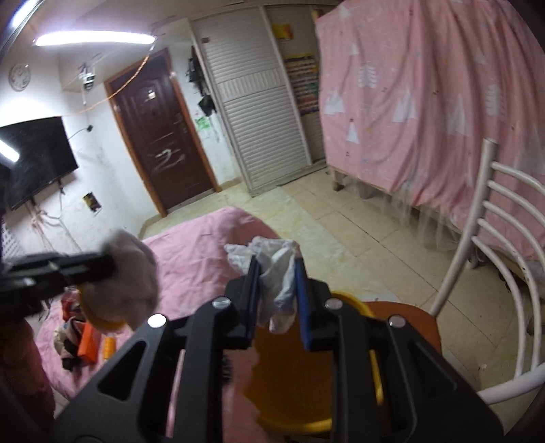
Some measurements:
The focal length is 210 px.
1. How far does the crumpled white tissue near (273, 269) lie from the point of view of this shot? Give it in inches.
4.3 inches
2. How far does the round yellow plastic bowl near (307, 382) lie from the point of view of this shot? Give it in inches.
13.3 inches
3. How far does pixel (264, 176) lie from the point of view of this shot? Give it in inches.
86.4 inches
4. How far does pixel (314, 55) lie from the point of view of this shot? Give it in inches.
70.8 inches
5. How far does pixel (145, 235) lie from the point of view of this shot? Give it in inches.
89.8 inches
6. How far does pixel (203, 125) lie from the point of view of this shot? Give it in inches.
89.5 inches
